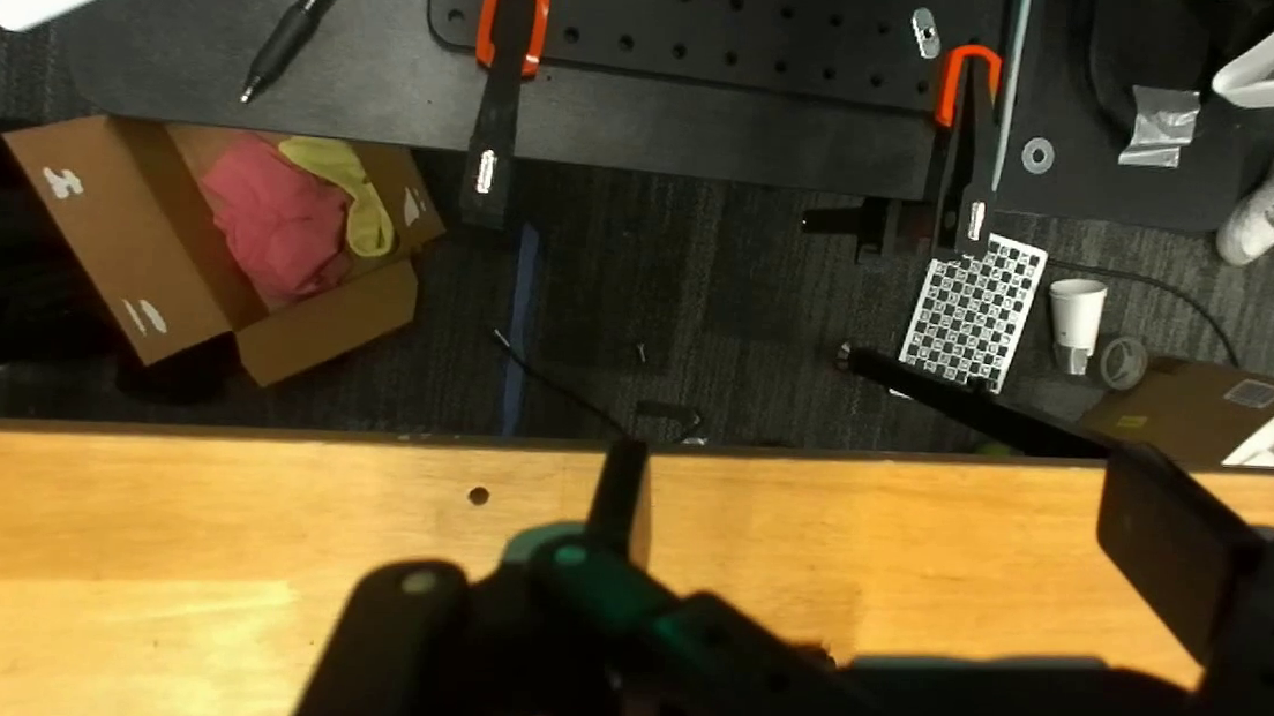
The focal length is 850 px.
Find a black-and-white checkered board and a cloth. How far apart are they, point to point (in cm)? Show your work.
Black-and-white checkered board: pixel (974, 304), depth ~ 150.8 cm
Cloth: pixel (277, 209), depth ~ 116.1 cm
Gap in the image plane ~ 106.6 cm
Depth gap = 150.8 - 116.1 = 34.7 cm
Total distance = sqrt(gap in the image plane**2 + depth gap**2) = sqrt(106.6**2 + 34.7**2) = 112.1 cm
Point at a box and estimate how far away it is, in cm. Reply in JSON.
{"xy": [112, 168], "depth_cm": 97.2}
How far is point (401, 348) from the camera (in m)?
1.281
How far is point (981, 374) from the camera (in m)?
1.533
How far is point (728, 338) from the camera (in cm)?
140.8
